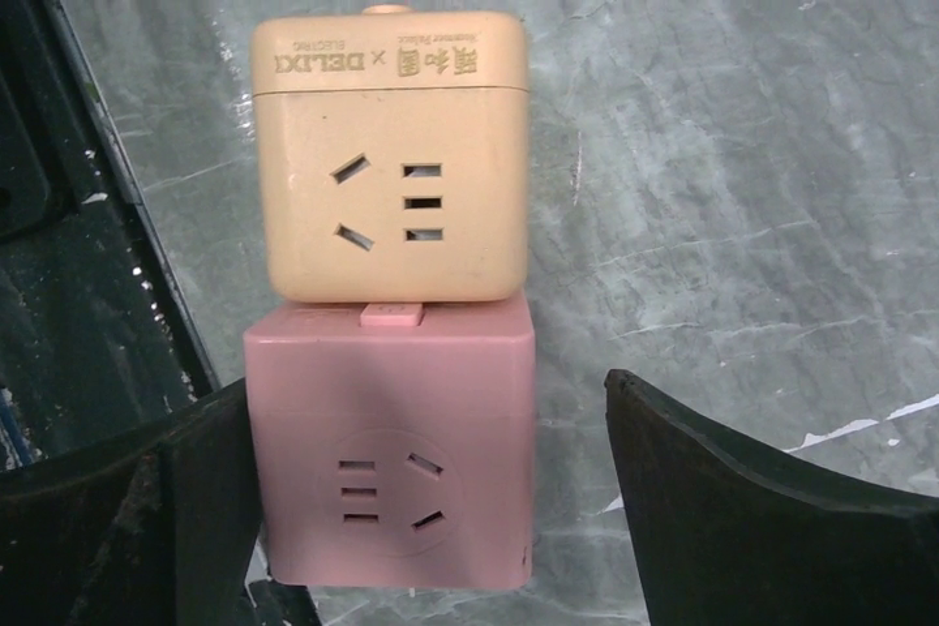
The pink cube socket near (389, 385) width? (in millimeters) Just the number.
57
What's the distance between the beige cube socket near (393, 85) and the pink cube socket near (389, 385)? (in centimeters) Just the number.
5.8
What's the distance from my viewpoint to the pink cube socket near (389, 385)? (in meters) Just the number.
0.112
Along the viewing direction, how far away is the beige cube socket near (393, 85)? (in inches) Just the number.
4.3
